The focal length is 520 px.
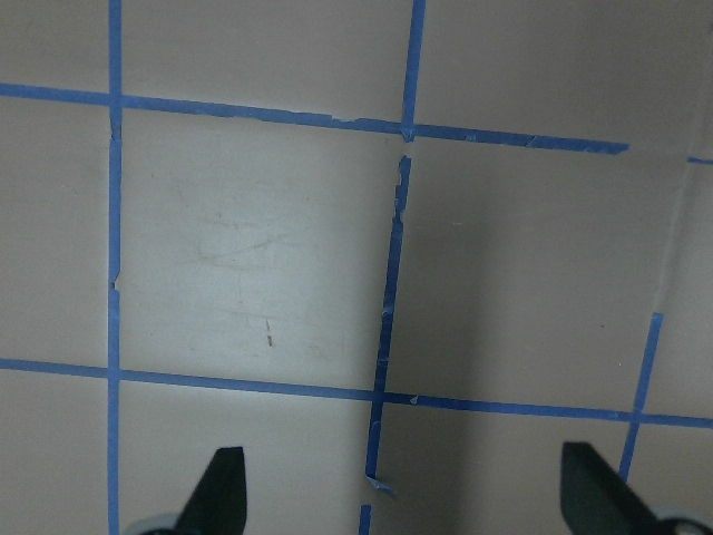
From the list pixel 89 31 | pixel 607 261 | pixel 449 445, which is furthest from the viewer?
pixel 449 445

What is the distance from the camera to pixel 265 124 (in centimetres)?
42.4

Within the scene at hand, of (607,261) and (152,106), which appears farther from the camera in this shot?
(607,261)

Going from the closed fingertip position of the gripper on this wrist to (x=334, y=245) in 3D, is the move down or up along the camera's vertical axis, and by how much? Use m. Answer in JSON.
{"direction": "up", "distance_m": 0.078}

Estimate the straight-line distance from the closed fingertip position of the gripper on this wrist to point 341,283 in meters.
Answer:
0.29

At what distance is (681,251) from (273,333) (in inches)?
14.30

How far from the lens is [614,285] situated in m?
0.45

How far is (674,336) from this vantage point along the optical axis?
463 mm

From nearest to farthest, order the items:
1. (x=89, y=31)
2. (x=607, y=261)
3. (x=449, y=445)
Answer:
(x=89, y=31) < (x=607, y=261) < (x=449, y=445)

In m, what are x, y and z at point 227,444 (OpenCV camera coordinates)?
(-0.123, 0.162, 0.481)

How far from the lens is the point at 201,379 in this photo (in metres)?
0.47

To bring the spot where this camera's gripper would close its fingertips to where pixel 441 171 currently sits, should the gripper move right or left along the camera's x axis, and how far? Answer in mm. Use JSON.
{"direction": "right", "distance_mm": 56}

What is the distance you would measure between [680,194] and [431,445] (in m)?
0.31

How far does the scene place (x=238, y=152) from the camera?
1.403 feet

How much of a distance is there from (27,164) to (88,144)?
0.06 meters

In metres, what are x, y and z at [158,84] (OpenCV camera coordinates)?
(-0.162, -0.150, 0.416)

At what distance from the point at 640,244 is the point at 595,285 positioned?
0.05 m

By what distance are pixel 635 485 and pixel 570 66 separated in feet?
1.28

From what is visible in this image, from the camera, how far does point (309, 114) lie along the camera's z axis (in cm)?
42.2

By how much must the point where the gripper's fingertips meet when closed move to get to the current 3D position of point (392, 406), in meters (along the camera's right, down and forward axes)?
(0.018, 0.068, 0.314)

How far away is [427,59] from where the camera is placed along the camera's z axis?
414 mm

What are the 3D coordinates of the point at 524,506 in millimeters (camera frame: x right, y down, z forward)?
(158, 228, 497)

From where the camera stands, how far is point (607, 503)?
116 millimetres

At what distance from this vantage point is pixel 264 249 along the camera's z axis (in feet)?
1.46

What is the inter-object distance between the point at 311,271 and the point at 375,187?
0.298 ft

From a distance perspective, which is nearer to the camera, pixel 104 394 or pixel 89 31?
pixel 89 31

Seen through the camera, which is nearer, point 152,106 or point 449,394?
point 152,106
